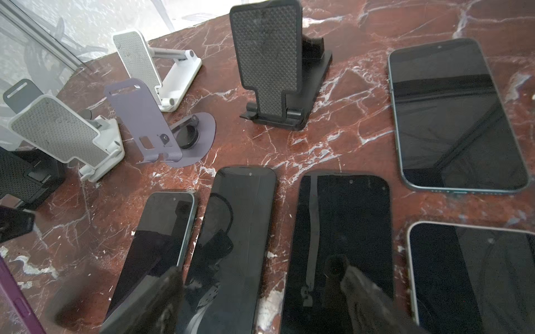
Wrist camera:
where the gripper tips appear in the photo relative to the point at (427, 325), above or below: above
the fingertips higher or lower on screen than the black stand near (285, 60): lower
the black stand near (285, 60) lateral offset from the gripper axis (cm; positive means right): 2.4
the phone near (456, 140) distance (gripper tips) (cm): 18.0
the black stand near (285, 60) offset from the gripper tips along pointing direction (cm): 12.5
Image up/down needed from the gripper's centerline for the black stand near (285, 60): up
